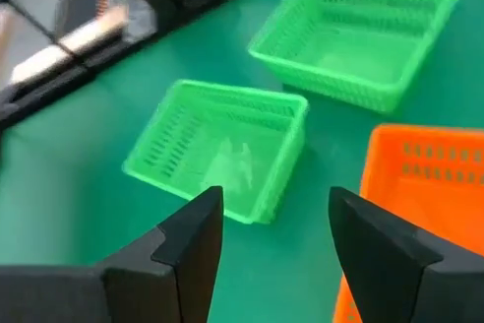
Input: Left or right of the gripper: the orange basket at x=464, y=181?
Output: right
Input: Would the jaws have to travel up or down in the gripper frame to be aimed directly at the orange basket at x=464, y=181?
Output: down
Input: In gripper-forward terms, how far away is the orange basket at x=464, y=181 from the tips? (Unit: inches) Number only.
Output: 4.4
